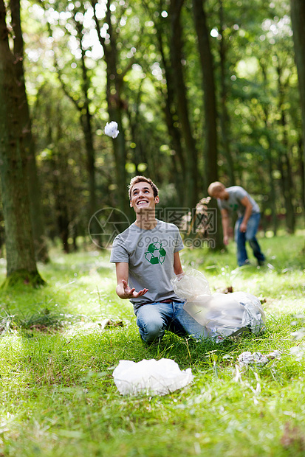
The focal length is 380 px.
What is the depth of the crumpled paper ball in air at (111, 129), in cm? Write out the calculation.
Edge pixels: (112, 121), (112, 138)
Physical size: about 18.1 cm
Size in the image = 138 - 121 = 17 px
Distance = focal length * physical size / size in the image = 380 * 18.1 / 17 = 404.6 cm
